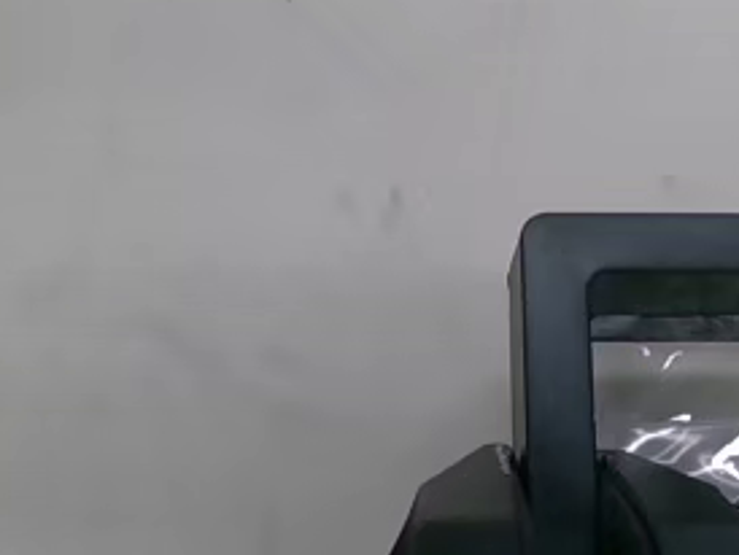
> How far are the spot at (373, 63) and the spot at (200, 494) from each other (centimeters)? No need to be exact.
6
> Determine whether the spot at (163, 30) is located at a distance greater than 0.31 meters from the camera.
no
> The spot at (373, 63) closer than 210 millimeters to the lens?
yes
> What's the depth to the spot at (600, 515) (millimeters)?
86
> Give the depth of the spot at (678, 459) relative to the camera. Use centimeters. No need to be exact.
10
